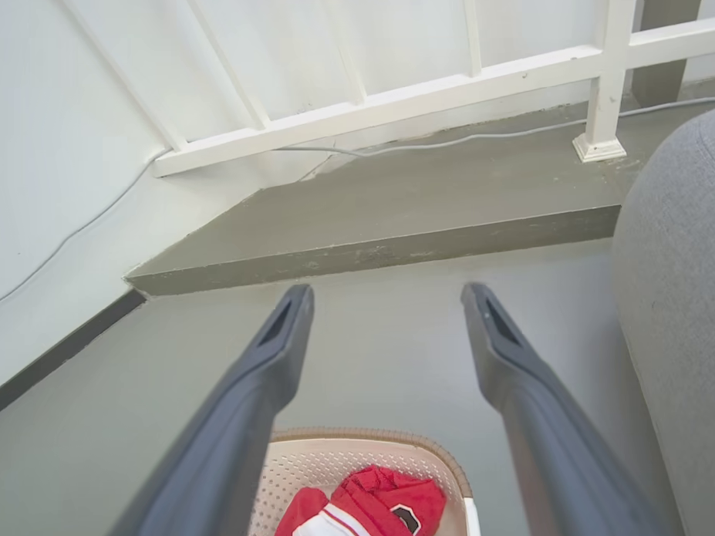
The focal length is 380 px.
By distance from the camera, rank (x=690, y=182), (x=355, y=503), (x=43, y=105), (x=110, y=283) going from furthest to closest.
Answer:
(x=110, y=283), (x=43, y=105), (x=355, y=503), (x=690, y=182)

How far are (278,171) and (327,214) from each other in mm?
243

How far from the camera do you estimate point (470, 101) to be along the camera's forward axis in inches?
23.21

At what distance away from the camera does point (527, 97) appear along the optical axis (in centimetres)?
76.4

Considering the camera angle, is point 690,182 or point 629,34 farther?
point 629,34

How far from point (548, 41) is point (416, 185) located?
1.287 ft

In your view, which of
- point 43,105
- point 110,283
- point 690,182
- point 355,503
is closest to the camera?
point 690,182

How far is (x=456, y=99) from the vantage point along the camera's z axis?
23.31 inches

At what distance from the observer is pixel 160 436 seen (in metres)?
0.634

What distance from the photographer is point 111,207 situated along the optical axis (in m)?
0.773

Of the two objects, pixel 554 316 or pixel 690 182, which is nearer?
pixel 690 182

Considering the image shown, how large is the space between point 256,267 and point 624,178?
26.63 inches

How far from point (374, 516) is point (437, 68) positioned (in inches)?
31.93

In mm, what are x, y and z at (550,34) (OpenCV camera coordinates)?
(381, -463, 714)

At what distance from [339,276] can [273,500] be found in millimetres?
399

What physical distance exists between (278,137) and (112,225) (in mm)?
402

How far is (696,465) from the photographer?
0.252 meters

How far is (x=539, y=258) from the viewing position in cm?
61.7

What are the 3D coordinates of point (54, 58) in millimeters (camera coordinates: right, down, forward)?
(-500, -345, 617)

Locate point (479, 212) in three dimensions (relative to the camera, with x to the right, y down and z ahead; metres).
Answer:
(0.209, -0.095, 0.635)

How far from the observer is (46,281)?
769 mm

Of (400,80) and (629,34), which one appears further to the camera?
(400,80)

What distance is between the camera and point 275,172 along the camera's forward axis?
935 mm
